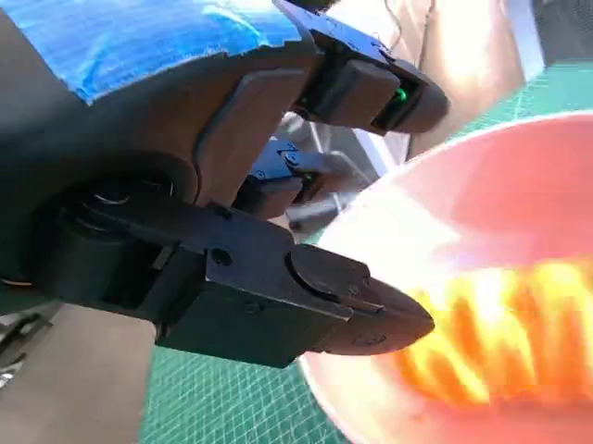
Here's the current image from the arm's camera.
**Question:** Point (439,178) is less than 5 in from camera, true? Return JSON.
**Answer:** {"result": false}

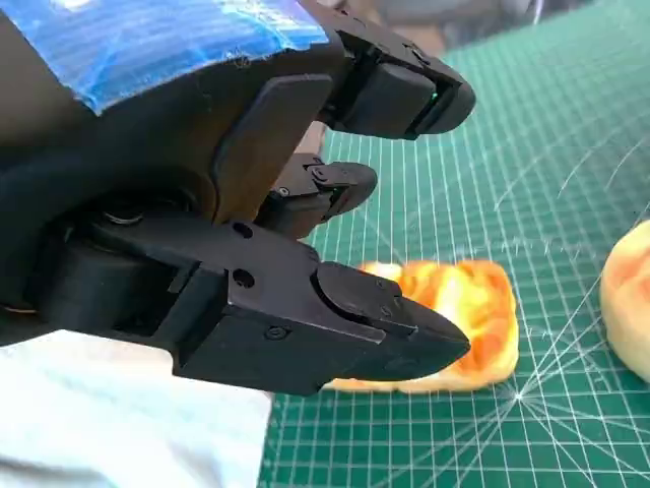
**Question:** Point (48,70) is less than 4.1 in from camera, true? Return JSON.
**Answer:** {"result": true}

